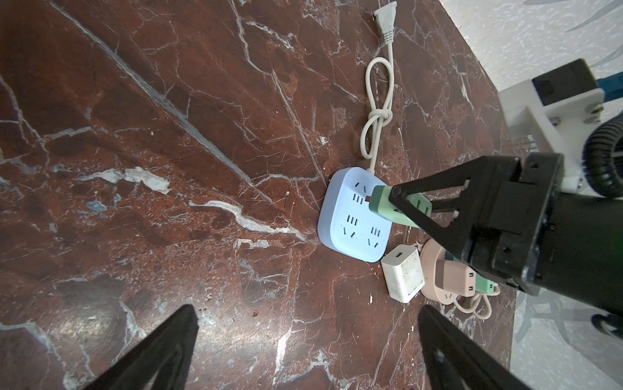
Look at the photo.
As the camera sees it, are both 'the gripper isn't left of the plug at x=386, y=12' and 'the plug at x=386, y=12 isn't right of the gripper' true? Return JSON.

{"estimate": "no"}

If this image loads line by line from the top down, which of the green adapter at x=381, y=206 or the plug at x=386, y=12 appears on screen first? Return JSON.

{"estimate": "the plug"}

